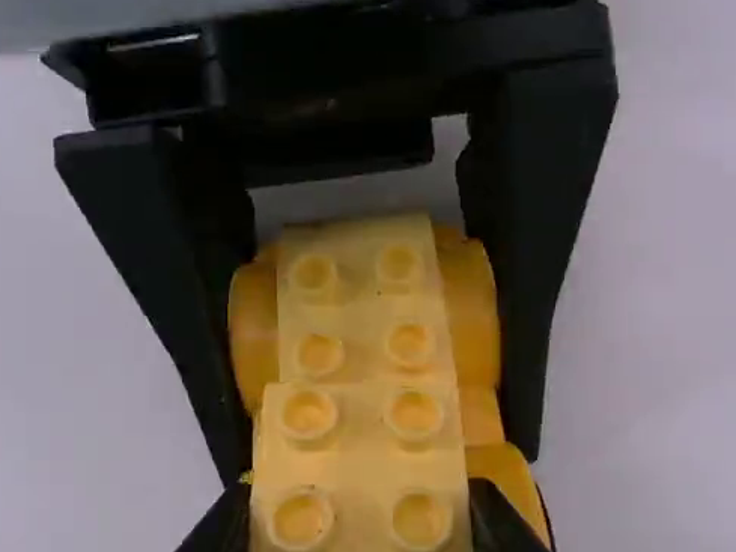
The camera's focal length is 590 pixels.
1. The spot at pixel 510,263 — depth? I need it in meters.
0.108
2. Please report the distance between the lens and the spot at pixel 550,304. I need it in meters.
0.111
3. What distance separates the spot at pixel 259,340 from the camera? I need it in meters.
0.109
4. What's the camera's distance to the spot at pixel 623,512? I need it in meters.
0.131
